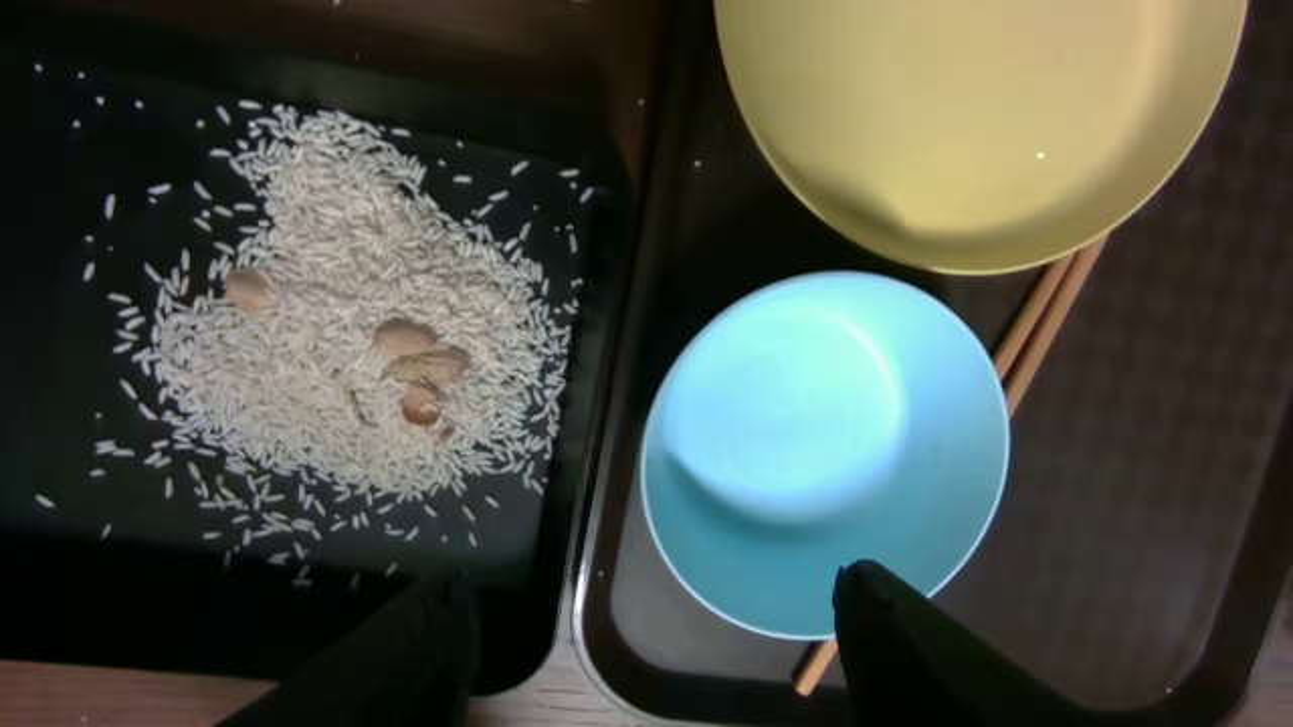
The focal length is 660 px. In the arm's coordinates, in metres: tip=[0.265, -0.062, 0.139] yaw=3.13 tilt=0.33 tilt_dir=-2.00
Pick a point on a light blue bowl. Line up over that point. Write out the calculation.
Light blue bowl: pixel (827, 455)
Spot straight below the gripper: (593, 398)
Gap right in the picture ≈ 0.088 m
Gap up in the picture ≈ -0.023 m
Picture right, in the arm's axes = (cos(yaw), sin(yaw)) = (cos(3.13), sin(3.13)) = (-1.000, 0.012)
Picture up, in the arm's axes = (-sin(yaw), cos(yaw)) = (-0.012, -1.000)
Move = gap right · picture right + gap up · picture up = 0.088 · (-1.000, 0.012) + (-0.023) · (-0.012, -1.000) = (-0.088, 0.024) m
Target = tip + move = (0.265, -0.062) + (-0.088, 0.024) = (0.177, -0.038) m
Distance to move = √((-0.088)² + 0.024²) = 0.091 m
Lined up before moving (within 0.02 m)? 0.091 ≥ 0.02, so no
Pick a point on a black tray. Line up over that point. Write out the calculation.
Black tray: pixel (81, 566)
Spot straight below the gripper: (593, 398)
Gap right in the picture ≈ -0.178 m
Gap up in the picture ≈ -0.058 m
Picture right, in the arm's axes = (cos(yaw), sin(yaw)) = (cos(3.13), sin(3.13)) = (-1.000, 0.012)
Picture up, in the arm's axes = (-sin(yaw), cos(yaw)) = (-0.012, -1.000)
Move = gap right · picture right + gap up · picture up = -0.178 · (-1.000, 0.012) + (-0.058) · (-0.012, -1.000) = (0.179, 0.056) m
Target = tip + move = (0.265, -0.062) + (0.179, 0.056) = (0.444, -0.006) m
Distance to move = √(0.179² + 0.056²) = 0.188 m
Lined up before moving (within 0.02 m)? 0.188 ≥ 0.02, so no
